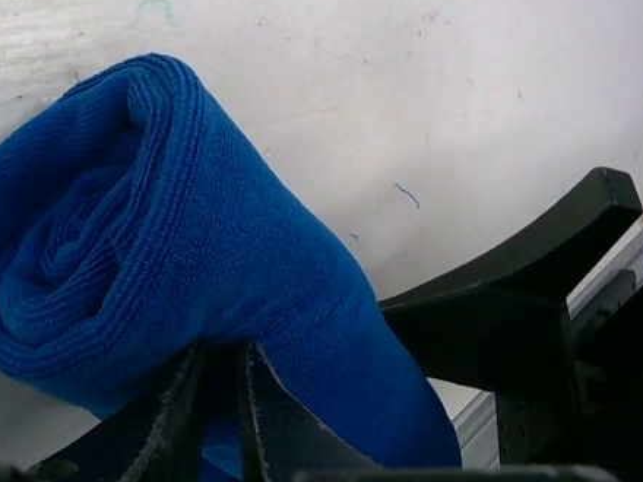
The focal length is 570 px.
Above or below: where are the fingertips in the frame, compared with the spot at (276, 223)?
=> below
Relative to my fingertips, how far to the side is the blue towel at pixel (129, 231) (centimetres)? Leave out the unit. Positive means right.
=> -1.7
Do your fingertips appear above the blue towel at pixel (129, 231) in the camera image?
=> no
